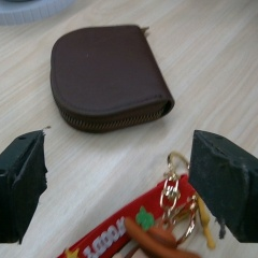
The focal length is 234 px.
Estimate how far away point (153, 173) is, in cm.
15.7
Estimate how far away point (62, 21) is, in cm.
27.7
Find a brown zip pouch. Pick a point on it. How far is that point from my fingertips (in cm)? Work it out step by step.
Where the fingertips would meet: at (118, 144), depth ≈ 11.4 cm
Brown zip pouch: at (104, 75), depth ≈ 18.3 cm
Ahead = object depth - fingertip depth = 18.3 - 11.4 = 6.9 cm
Right of the fingertips ≈ -0.5 cm
Down from the fingertips ≈ -4.9 cm
Distance = √(ahead² + right² + down²) = √(6.9² + (-0.5)² + (-4.9)²) = 8.5 cm
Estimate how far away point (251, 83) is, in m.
0.208
